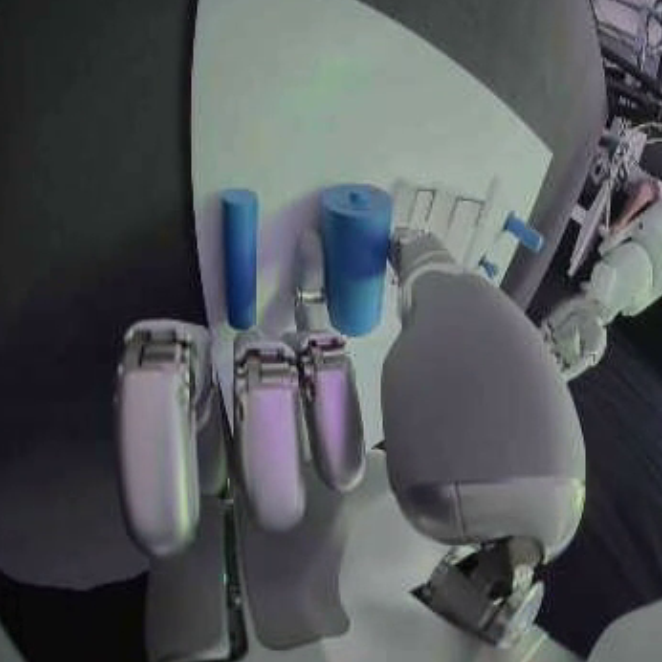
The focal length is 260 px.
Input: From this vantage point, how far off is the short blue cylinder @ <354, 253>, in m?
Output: Approx. 0.115 m
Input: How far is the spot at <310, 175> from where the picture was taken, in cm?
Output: Approx. 11.1 cm
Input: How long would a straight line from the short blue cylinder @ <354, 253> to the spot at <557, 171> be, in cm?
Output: Approx. 41.0 cm
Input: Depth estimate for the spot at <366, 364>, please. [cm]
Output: Approx. 22.4 cm
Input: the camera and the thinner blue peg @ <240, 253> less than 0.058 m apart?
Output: No
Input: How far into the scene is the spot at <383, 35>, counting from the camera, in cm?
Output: Approx. 8.6 cm
